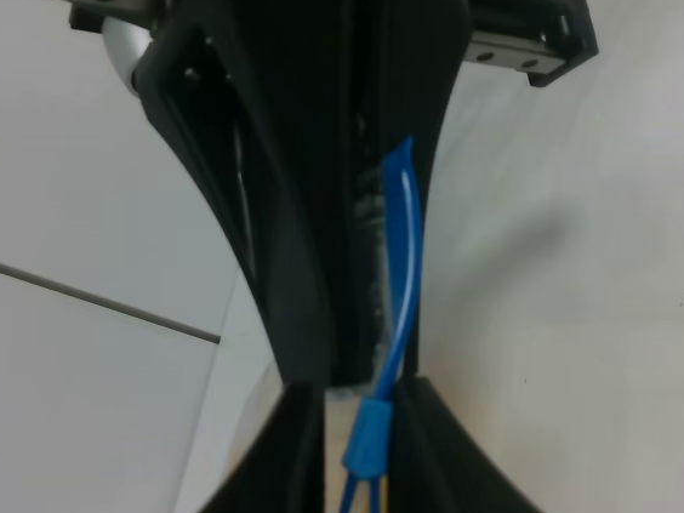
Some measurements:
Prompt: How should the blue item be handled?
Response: Grip it gently by its thicker middle part so the thin ends don't get bent or snagged.

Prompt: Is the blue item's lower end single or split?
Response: Its lower end is split into two thin strands.

Prompt: Roughly how much farther back than the blue strip at column 369, row 437 is the spot at pixel column 177, row 300, in inches?
Response: roughly 19.6 in

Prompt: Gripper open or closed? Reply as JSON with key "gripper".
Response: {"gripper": "open"}

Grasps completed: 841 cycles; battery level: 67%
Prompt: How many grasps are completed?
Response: 841 cycles

Prompt: Looking at this photo, is the spot at pixel column 381, row 189 or the spot at pixel column 73, row 420 farther from where the picture was taken?
Response: the spot at pixel column 73, row 420

Prompt: What is the depth value of the spot at pixel column 152, row 325, in inches?
Response: roughly 23.2 in

Prompt: Report the point-to-point distance between the spot at pixel column 73, row 420 and the blue strip at column 369, row 437. I need it in inches.
Response: roughly 19.4 in

